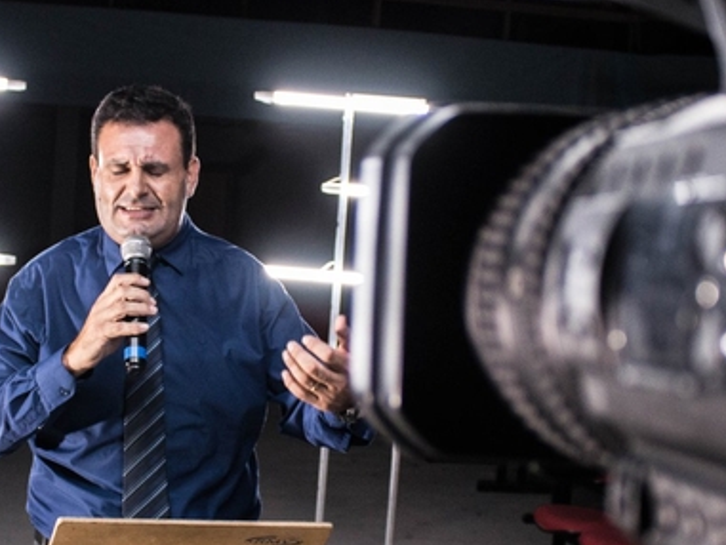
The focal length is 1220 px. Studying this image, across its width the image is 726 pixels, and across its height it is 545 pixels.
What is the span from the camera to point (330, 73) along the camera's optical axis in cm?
959

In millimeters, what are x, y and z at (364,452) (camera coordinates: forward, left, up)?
(7636, -7, -1119)

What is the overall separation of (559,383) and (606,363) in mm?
85

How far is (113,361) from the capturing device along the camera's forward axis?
2.00 metres

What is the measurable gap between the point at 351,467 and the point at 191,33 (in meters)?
4.08

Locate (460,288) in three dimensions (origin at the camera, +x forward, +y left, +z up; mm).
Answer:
(787, -61, -10)

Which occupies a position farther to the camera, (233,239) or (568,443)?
(233,239)

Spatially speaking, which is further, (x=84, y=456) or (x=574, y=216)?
(x=84, y=456)

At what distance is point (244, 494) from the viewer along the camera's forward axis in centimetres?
208

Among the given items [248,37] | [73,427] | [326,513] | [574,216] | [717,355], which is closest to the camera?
[717,355]

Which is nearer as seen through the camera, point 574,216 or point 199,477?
point 574,216

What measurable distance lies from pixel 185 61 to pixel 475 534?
5138mm

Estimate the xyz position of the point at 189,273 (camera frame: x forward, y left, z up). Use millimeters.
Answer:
(2092, 300, -2)

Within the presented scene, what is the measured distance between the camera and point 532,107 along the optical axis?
812 mm

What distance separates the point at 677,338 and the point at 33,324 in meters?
1.69

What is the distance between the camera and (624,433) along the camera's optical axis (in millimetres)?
583

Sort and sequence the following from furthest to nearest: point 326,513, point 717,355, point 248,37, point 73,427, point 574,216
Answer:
point 248,37
point 326,513
point 73,427
point 574,216
point 717,355

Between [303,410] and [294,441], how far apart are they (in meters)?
5.63

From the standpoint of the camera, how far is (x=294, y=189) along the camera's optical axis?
11.4m

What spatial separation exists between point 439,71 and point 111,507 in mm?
8071

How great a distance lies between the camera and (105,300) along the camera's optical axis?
1750 mm

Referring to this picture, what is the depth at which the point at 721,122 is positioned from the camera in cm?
51

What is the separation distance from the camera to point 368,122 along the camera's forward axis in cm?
964
